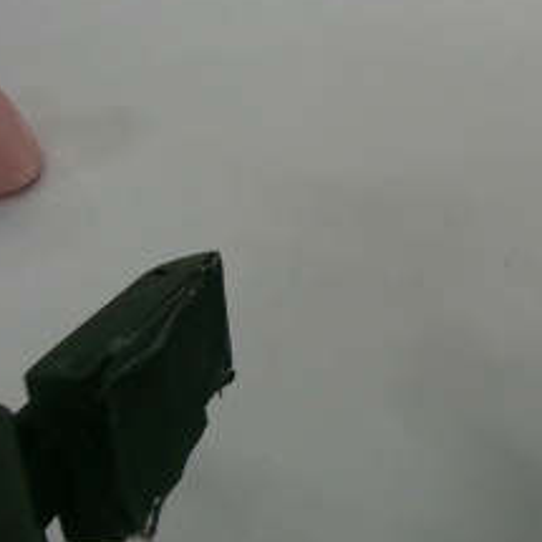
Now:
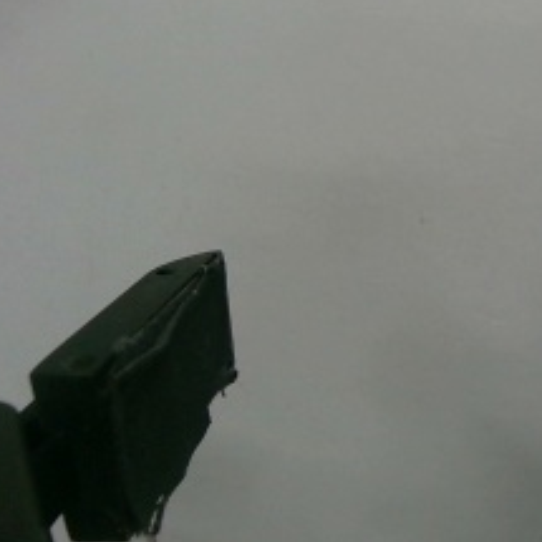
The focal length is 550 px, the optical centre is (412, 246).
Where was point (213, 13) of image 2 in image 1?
[294, 46]
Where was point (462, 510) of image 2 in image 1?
out of view
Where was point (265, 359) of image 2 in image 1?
[351, 402]
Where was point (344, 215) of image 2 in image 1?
[427, 255]
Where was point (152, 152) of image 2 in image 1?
[237, 185]
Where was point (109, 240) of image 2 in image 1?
hidden
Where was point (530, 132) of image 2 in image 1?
out of view
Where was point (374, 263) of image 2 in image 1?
[458, 307]
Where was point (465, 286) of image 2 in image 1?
out of view
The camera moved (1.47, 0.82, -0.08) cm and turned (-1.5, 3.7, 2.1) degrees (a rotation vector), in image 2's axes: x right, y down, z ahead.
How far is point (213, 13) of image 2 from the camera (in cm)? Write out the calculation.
Match in image 1: (294, 46)
Lens distortion: small
With the camera's turn undone = (294, 46) rotated by (1.5, -3.7, -2.1) degrees = (247, 31)
Shift in x = 247 - 213 = 34 px
Pixels from centre = 247 - 412 = -165 px
Depth = (focal length * move right - pixels from centre * move ahead) / shift = (550 * 1.47 - (-165) * (-0.08)) / 34 = (808.5 - 13.2) / 34 = 795.3 / 34 = 23.4 cm
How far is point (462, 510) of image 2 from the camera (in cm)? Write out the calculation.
Match in image 1: out of view, so can't triangulate
Depth by eye ≈ 12.5 cm
